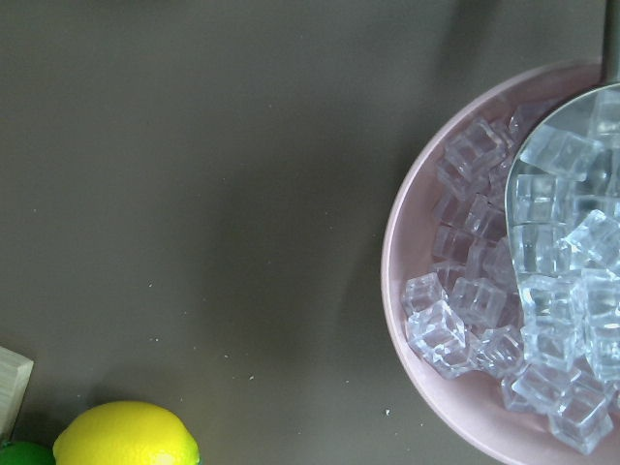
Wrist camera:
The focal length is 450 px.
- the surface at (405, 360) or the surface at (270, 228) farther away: surface at (270, 228)
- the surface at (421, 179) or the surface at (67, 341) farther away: surface at (67, 341)
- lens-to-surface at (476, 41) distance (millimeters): 303
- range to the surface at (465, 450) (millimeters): 319
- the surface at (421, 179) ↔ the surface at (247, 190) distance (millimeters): 130
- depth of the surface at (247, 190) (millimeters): 318
